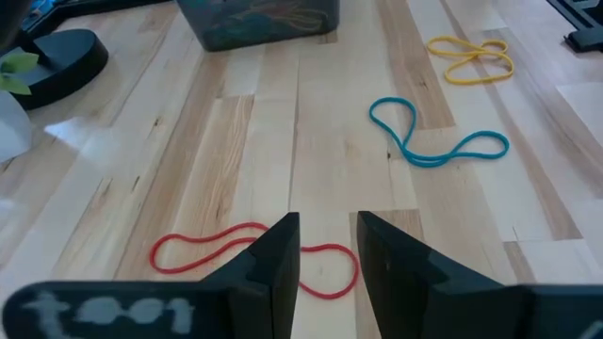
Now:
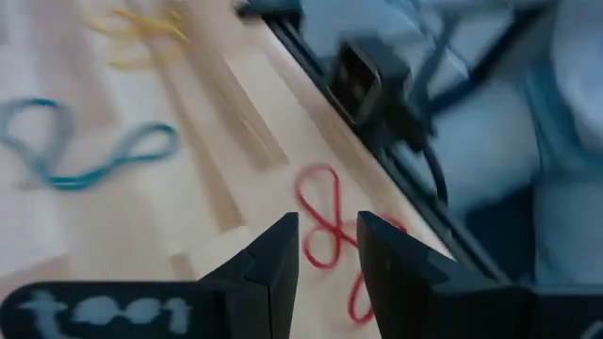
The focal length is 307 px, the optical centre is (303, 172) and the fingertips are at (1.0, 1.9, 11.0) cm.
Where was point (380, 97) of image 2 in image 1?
out of view
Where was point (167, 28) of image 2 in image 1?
[496, 55]
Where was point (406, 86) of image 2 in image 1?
out of view
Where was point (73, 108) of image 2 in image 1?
[420, 108]
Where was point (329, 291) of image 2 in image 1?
out of view
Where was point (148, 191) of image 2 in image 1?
[481, 182]
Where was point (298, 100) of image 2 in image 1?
out of view
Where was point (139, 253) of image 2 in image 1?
[475, 231]
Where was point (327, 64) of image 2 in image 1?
out of view
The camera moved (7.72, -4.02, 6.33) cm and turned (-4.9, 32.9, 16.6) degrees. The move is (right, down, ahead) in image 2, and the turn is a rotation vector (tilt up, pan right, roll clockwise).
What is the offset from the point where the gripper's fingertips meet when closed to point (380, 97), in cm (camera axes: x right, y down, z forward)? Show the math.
In image 1: out of view, so can't triangulate
Depth: about 19.3 cm
Right of the camera = (x - centre x) * depth / focal length = (380 - 303) * 19.3 / 307 = 4.8 cm
Down from the camera = (y - centre y) * depth / focal length = (97 - 172) * 19.3 / 307 = -4.7 cm
Offset = (right, down, depth) - fingertips = (4.8, -4.7, 19.3) - (1.0, 1.9, 11.0) = (3.8, -6.6, 8.3) cm
Is that point where the fingertips would close? no
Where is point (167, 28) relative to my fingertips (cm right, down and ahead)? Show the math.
In image 1: (496, 55)
Lens distortion: small
Corrected for the turn = (496, 55) rotated by (4.9, -32.9, -16.6) degrees = (265, 20)
Disparity in x = 265 - 167 = 98 px
Pixels from centre = 265 - 303 = -38 px
Depth = (focal length * move right - pixels from centre * move ahead) / disparity = (307 * 7.72 - (-38) * 6.33) / 98 = (2370.04 - (-240.54)) / 98 = 2610.58 / 98 = 26.6 cm
Right of the camera: about -12.0 cm
Down from the camera: about -12.7 cm
Offset = (right, down, depth) - fingertips = (-12.0, -12.7, 26.6) - (1.0, 1.9, 11.0) = (-13.0, -14.6, 15.6) cm
Is that point where the fingertips would close? no
